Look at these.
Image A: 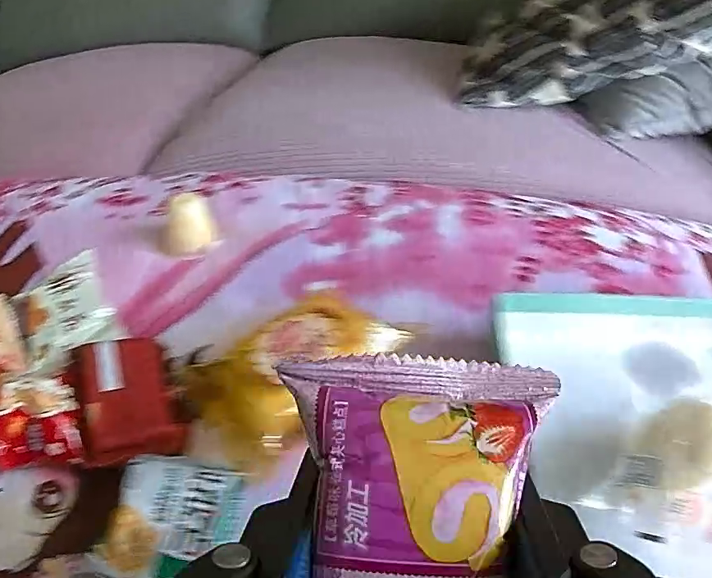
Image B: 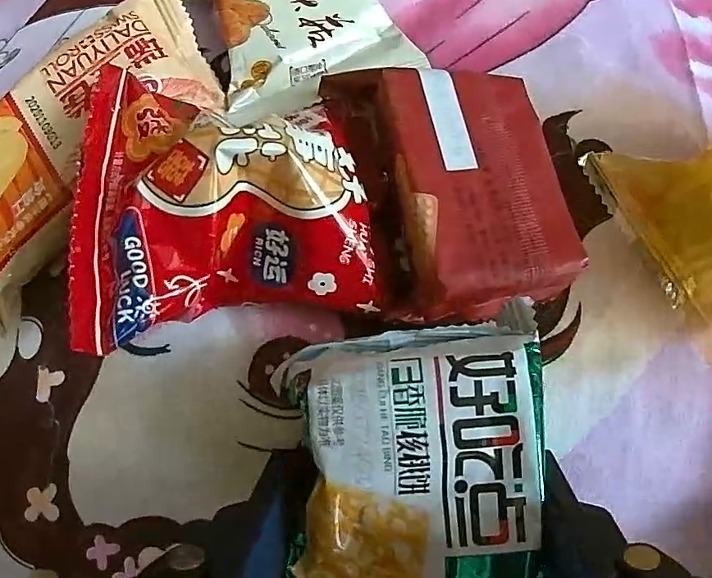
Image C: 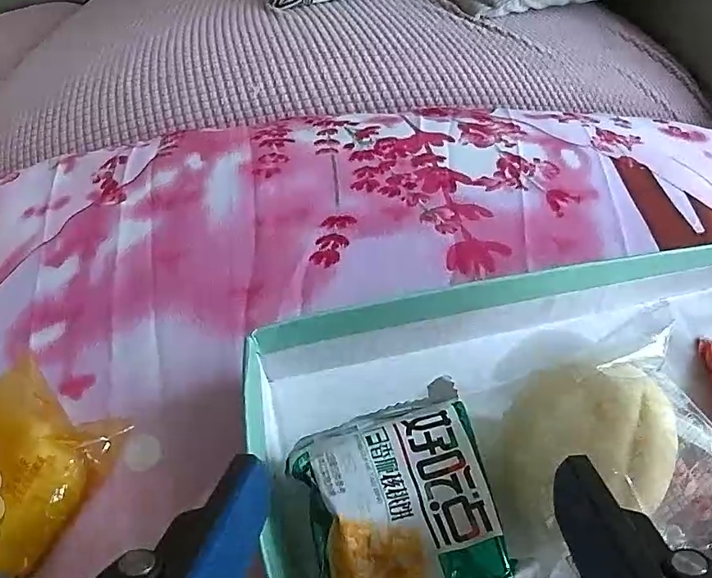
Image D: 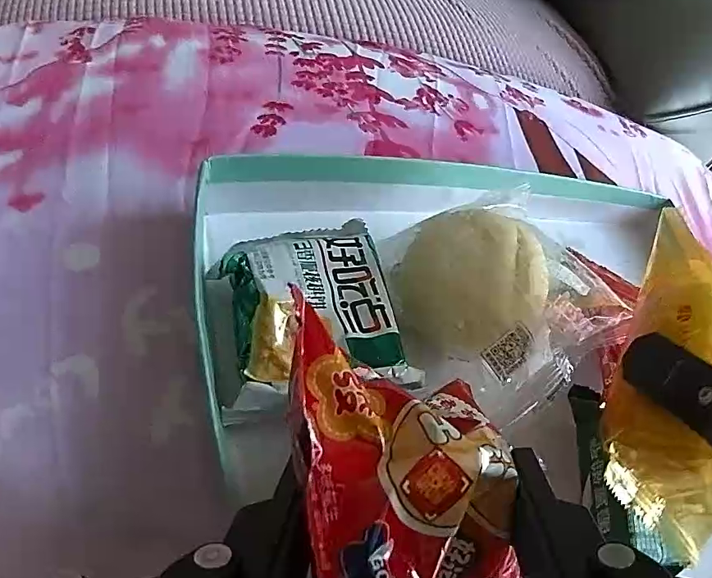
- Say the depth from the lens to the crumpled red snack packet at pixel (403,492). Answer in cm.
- It's about 9.0cm away.
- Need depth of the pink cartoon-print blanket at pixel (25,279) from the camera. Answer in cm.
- I'd estimate 16.5cm.
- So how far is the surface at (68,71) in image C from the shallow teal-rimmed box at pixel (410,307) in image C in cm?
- They're about 39.5cm apart.
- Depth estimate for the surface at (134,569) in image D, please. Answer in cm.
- Its depth is about 12.5cm.
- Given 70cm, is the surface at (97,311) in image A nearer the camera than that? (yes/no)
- Yes
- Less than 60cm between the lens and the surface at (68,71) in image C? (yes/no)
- Yes
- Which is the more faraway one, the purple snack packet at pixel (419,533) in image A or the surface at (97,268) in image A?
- The surface at (97,268) in image A, it's more distant.
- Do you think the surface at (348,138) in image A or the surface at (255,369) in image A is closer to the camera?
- The surface at (255,369) in image A is the nearer one.
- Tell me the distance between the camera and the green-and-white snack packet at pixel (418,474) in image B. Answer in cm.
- Roughly 8.9cm from the viewpoint.
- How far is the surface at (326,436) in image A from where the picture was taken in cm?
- 9.2cm, roughly.
